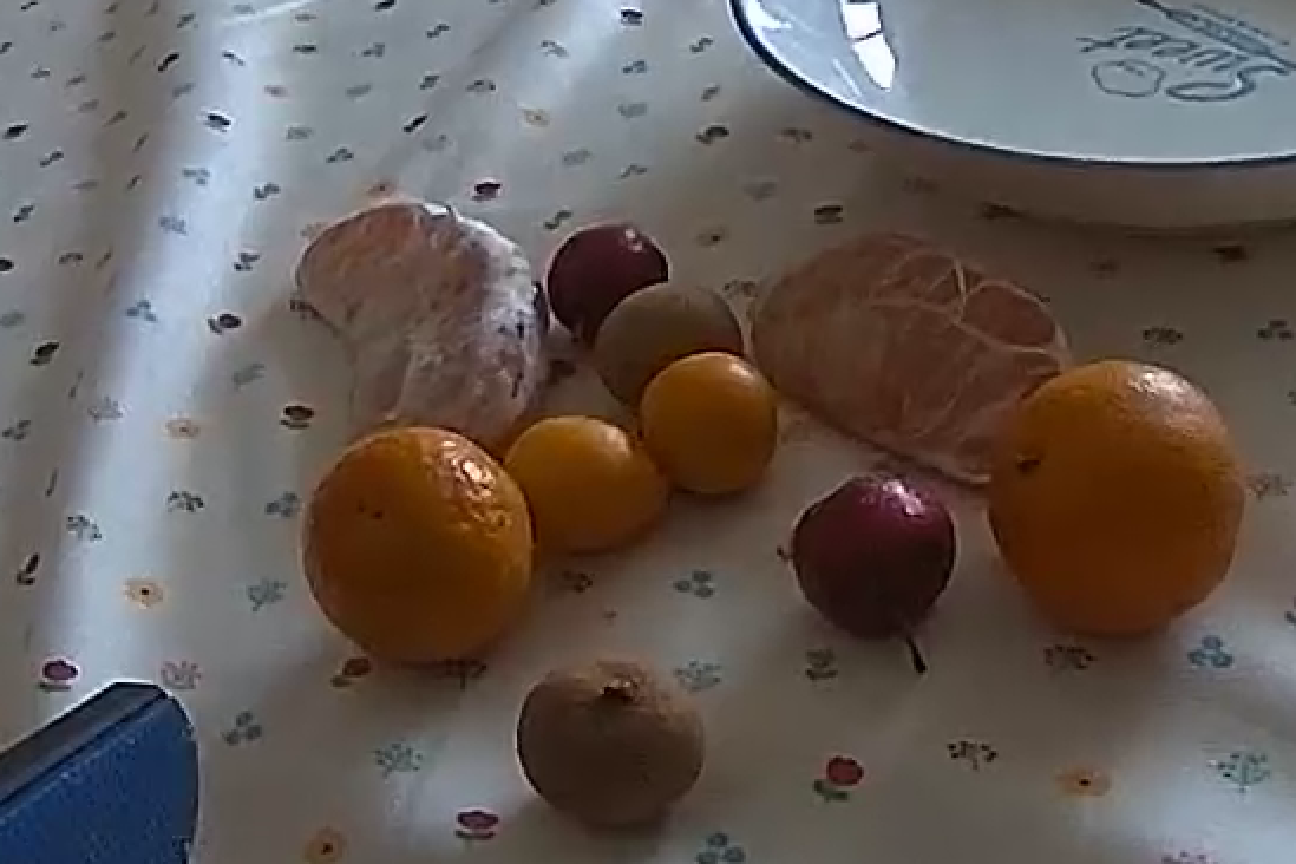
Suppose a toss meant for the small brown fruit at (612, 744) hit the red fruit at (874, 551) instead. Did it go wide to the left or right of the target, as seen by the camera?
right
Copying the photo's arrangement of the red fruit at (874, 551) and the small brown fruit at (612, 744) onto a shelf, which side would the small brown fruit at (612, 744) occupy, left or right?
left
